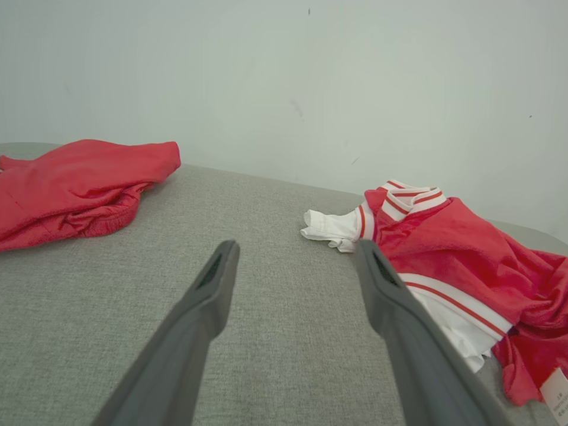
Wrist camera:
Out of the garment located at <473, 267> and the spot at pixel <324, 220>, closest to the camera is the garment located at <473, 267>.
The range from the camera to the spot at pixel <156, 347> is 6.4 cm.
Between the spot at pixel <105, 320> and the spot at pixel <429, 130>, the one closer to the camera is the spot at pixel <105, 320>.
Comparing how far the spot at pixel <383, 402> and the spot at pixel <474, 330> are from the camera, the nearer is the spot at pixel <383, 402>.
The camera is separated from the spot at pixel <32, 148> by 38.0 cm.
The vector from the spot at pixel <383, 402> to the spot at pixel <105, 320> has a length of 18.0 cm.
